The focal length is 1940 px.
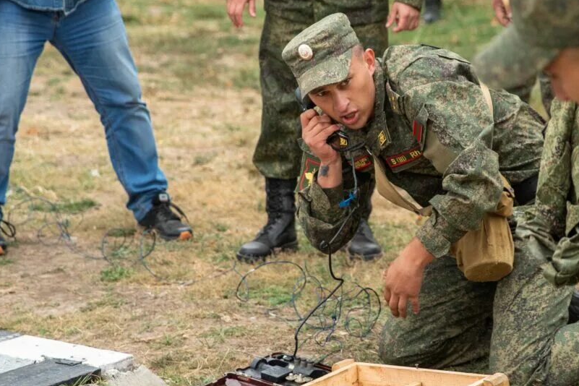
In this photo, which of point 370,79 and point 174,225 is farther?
point 174,225

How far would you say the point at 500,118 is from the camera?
7.39 metres

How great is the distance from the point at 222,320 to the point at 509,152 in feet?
5.52

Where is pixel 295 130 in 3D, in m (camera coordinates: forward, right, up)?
(9.87, 0.03, 0.32)

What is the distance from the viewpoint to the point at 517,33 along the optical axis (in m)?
3.70

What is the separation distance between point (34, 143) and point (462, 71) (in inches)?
318

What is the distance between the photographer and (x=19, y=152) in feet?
46.3

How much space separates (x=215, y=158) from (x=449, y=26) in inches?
373

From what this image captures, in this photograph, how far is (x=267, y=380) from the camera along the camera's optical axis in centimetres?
697

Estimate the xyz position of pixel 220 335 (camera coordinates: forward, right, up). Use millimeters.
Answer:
(8099, -287, -593)

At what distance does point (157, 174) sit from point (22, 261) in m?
1.04

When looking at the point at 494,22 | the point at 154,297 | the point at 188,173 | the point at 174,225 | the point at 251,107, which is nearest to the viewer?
the point at 154,297

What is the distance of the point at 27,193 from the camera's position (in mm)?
12116

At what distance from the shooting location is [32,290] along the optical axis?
30.5 feet

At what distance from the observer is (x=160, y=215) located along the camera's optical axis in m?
10.7

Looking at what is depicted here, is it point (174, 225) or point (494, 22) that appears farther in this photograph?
point (494, 22)

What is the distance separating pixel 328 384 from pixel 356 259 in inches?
128

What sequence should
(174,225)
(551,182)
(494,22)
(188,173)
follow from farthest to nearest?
(494,22) → (188,173) → (174,225) → (551,182)

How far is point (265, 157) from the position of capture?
10.1m

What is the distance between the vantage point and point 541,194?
5.56 m

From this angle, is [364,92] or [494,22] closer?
[364,92]

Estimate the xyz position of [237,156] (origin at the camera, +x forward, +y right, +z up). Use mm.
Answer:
(14020, -376, 263)

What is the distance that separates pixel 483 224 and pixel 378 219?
4.55 metres
